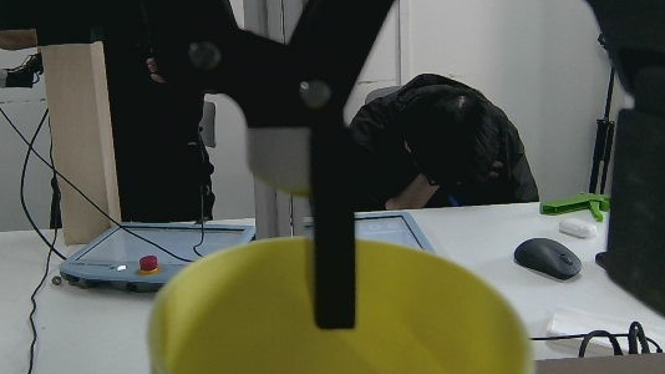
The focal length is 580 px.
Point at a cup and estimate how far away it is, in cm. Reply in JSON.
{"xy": [240, 347], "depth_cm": 13.4}
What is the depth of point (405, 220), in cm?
110.5
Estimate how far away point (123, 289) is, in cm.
95.5
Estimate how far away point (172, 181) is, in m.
1.50
